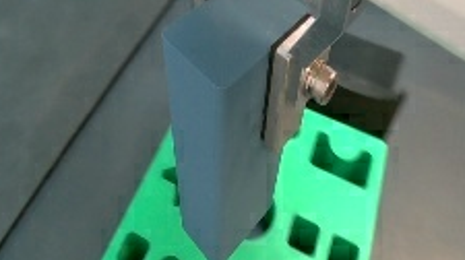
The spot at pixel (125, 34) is 17 millimetres above the table.
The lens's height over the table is 336 millimetres.
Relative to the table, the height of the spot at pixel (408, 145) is 0 millimetres.
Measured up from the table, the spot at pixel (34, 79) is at 61 millimetres.
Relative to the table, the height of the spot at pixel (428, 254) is 0 millimetres.
